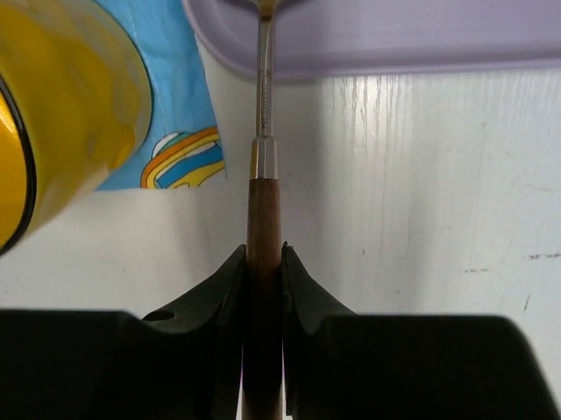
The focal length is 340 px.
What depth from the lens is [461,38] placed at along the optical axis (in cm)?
13.6

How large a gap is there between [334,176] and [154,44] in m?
0.100

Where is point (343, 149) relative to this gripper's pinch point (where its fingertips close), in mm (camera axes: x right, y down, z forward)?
(36, -48, 13)

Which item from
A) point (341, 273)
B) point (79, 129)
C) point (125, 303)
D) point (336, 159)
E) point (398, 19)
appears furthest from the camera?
point (125, 303)

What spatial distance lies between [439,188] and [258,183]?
0.317ft

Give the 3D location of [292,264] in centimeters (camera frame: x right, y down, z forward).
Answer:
(0.4, 1.7, 11.8)

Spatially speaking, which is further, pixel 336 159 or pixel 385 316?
pixel 336 159

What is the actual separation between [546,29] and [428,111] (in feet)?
0.163

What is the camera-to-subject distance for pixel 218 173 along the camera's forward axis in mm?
173

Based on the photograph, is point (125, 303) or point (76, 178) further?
point (125, 303)

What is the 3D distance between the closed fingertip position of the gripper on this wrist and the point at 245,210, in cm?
3.9

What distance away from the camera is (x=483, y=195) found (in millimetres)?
166

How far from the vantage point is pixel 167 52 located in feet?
0.483

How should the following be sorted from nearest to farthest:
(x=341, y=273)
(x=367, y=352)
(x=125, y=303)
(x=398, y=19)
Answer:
(x=367, y=352) → (x=398, y=19) → (x=341, y=273) → (x=125, y=303)

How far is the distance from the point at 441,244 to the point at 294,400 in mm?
138

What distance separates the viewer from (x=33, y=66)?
8.8cm

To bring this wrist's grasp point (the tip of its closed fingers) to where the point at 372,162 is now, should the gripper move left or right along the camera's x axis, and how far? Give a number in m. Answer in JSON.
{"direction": "right", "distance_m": 0.050}

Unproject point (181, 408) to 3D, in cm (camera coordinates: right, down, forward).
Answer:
(-1.6, 3.2, 5.6)

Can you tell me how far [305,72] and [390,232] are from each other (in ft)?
0.297

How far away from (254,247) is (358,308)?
111mm

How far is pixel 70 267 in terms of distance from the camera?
21.0 centimetres

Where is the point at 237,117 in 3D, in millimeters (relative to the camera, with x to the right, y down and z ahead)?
(-20, -46, 161)

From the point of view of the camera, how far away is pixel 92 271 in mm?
210

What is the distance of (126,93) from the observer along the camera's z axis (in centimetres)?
13.2

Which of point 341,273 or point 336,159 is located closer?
point 336,159

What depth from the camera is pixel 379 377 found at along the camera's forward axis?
0.030 metres

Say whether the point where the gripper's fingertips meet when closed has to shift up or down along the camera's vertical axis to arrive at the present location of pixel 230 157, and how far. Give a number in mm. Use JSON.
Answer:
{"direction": "up", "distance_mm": 45}
